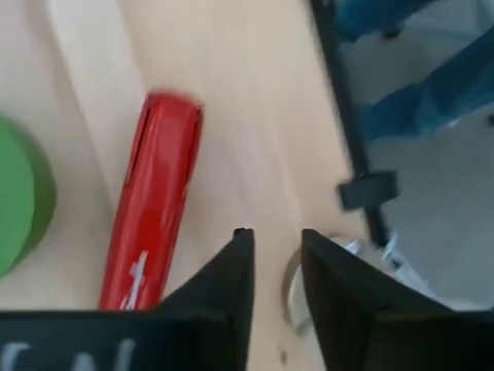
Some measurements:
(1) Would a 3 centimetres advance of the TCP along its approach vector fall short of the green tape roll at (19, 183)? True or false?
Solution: True.
